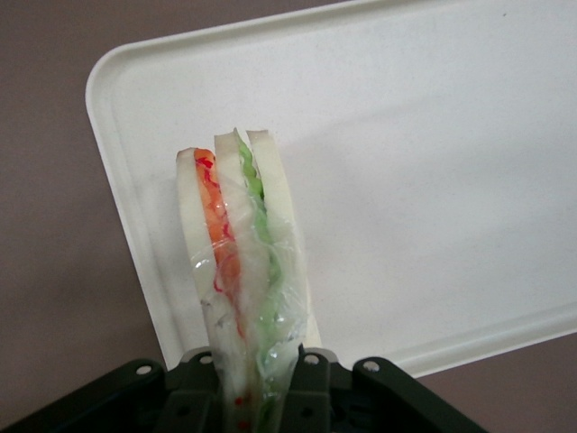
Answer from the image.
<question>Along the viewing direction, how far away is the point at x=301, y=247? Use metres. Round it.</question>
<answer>0.25</answer>
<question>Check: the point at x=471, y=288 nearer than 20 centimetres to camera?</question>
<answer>No</answer>
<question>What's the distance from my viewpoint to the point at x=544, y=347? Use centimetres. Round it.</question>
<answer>28</answer>
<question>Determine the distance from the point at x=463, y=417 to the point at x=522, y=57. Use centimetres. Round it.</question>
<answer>26</answer>
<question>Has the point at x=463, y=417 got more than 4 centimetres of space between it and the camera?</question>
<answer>Yes</answer>
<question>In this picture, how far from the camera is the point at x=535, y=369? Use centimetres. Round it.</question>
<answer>29</answer>
